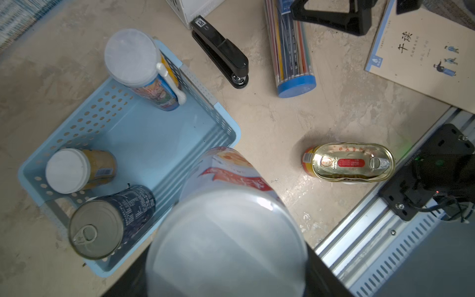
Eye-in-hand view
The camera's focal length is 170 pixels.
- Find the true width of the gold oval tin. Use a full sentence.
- A grasp on the gold oval tin requires a jaw opening of about 0.064 m.
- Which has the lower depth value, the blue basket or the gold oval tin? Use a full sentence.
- The nearer to the camera, of the blue basket and the gold oval tin, is the blue basket.
